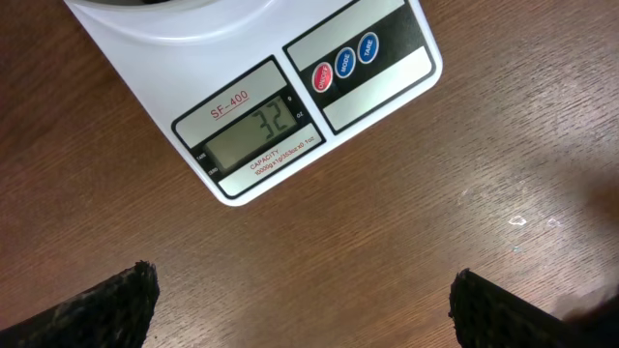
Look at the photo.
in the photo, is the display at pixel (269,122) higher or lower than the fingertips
Higher.
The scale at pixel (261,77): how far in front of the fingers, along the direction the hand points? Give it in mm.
Approx. 102mm.
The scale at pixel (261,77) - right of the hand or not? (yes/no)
No.
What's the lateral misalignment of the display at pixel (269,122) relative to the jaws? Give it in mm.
22mm left.
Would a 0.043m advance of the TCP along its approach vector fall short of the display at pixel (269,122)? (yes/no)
Yes.
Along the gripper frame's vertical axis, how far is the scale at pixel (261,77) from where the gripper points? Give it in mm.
45mm up.
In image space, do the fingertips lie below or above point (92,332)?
Above.
